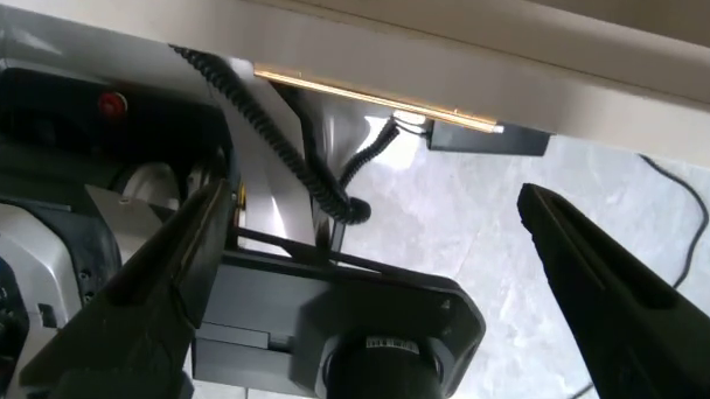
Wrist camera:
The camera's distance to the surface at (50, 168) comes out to 342 millimetres.
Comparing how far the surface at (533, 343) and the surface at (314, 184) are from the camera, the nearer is the surface at (314, 184).
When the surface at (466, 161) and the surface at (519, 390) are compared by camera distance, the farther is the surface at (519, 390).
